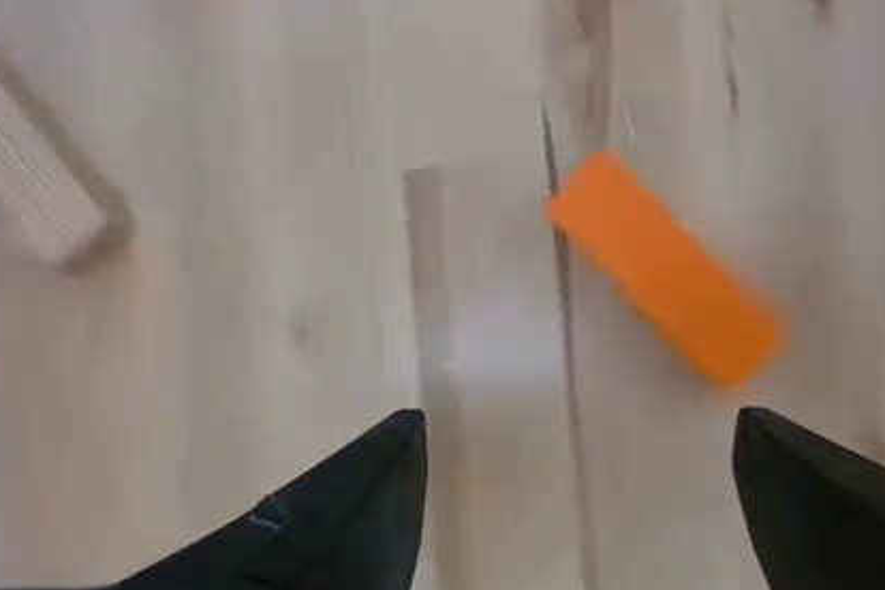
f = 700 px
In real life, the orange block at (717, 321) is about three inches long.
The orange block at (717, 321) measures one inch across.
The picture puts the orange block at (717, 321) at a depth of seven inches.
